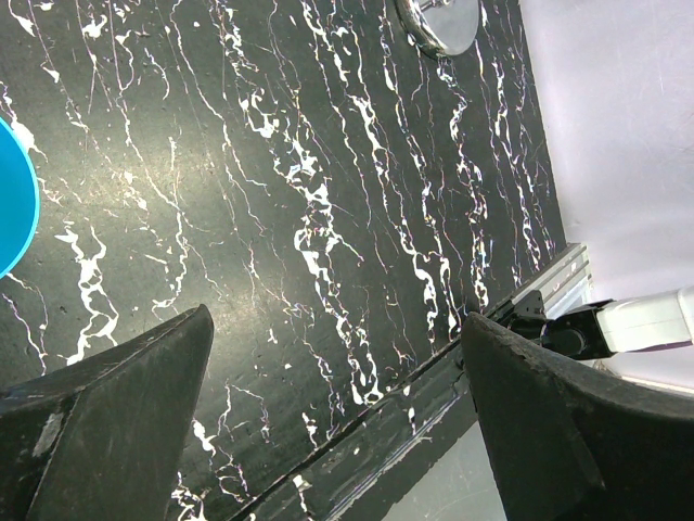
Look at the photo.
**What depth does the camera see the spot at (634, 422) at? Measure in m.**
Approx. 0.061 m.

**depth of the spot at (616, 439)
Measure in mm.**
Approx. 66 mm.

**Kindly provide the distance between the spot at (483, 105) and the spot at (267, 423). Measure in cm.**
Approx. 51.4 cm.

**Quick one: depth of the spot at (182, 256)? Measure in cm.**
Approx. 35.2 cm.

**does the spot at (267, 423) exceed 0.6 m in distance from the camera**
No.

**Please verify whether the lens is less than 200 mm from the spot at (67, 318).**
No.

